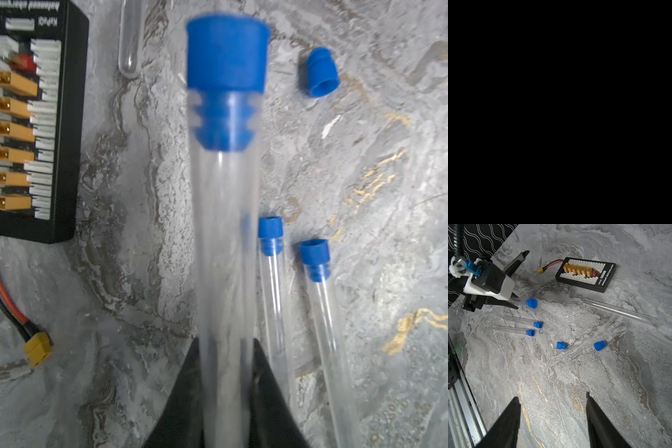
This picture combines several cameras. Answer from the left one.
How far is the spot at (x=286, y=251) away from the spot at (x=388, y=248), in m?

0.057 m

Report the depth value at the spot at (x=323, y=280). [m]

0.140 m

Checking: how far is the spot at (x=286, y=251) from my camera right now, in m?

0.153 m

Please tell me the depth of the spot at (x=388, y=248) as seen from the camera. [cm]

14.1 cm

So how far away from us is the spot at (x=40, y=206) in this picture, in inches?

6.5 in

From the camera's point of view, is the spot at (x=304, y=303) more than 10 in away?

no

